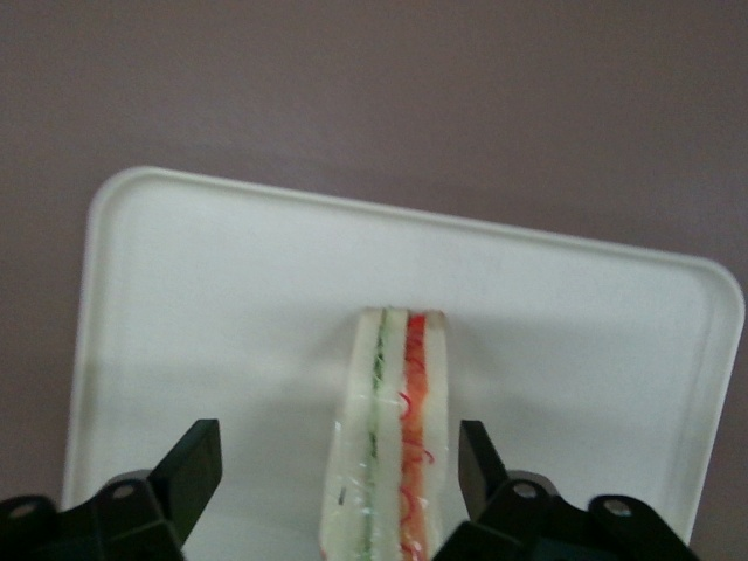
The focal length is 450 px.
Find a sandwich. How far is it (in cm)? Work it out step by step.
Pixel: (392, 438)
Endpoints: (333, 432), (448, 441)
Span in pixels = sqrt((448 - 333)**2 + (441 - 432)**2) = 115 px
True span ~ 5.6 cm
Depth = focal length * true span / span in pixels = 450 * 5.6 / 115 = 21.9 cm
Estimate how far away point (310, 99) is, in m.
0.254
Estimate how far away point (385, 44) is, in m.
0.251
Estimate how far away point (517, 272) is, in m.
0.264
